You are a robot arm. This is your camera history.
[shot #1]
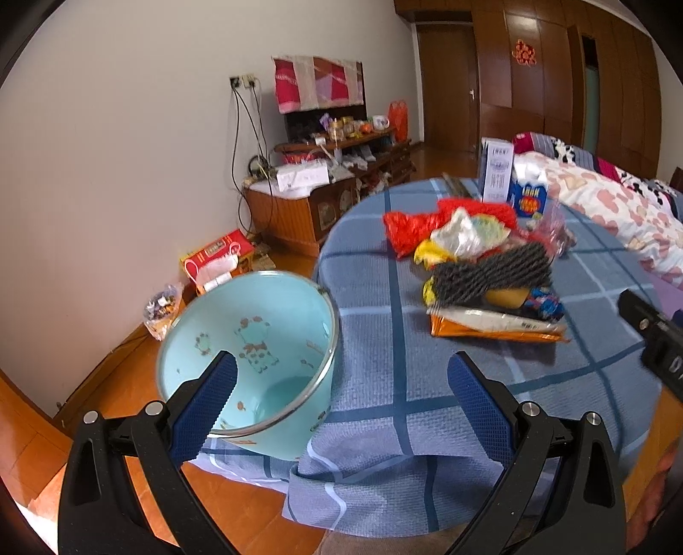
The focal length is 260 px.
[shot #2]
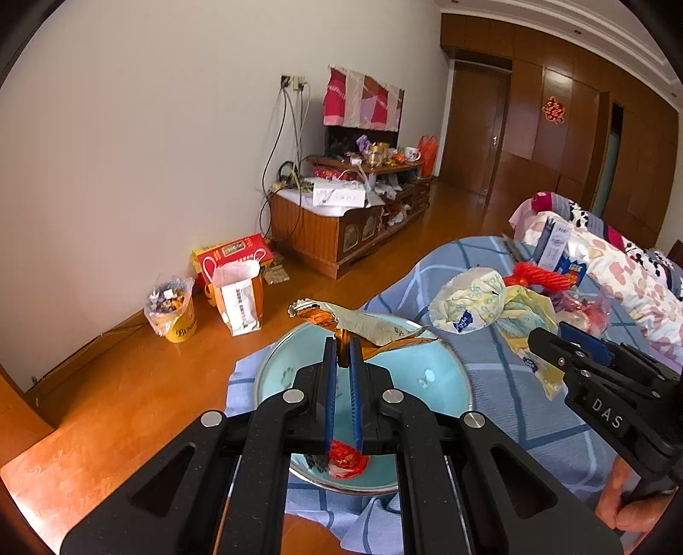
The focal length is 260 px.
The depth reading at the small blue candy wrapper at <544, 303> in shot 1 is 21.4cm.
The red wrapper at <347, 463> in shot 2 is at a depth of 33.5cm.
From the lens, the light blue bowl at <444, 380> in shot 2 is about 28.0cm away.
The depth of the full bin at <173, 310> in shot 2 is 87.8cm.
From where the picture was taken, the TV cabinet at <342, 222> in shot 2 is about 123.8cm away.
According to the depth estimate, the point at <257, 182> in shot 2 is 128.9cm from the camera.
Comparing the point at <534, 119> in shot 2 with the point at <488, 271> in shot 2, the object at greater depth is the point at <534, 119> in shot 2.
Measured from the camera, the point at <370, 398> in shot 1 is 19.5cm away.
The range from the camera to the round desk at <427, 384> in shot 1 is 18.9cm.
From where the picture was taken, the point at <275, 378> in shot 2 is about 27.9cm away.
